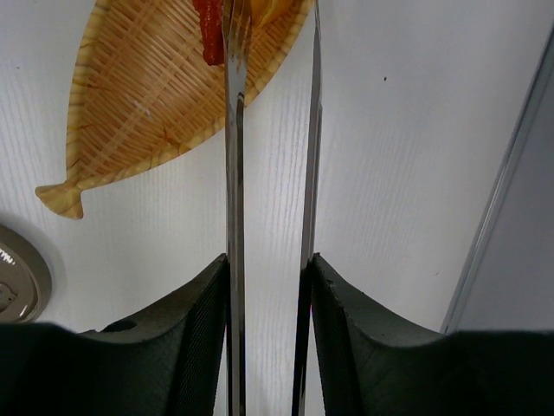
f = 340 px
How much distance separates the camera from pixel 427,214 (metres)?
0.304 m
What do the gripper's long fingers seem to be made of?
Shiny metal
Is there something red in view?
Yes, there is a red item near the top.
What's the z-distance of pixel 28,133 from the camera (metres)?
0.249 m
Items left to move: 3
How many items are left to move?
There are 3 items left to move.
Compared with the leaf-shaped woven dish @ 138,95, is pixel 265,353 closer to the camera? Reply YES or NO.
NO
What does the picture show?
A gripper with two long, shiny fingers reaches over a white surface toward a woven, leaf-shaped tray holding red and yellow-orange items.
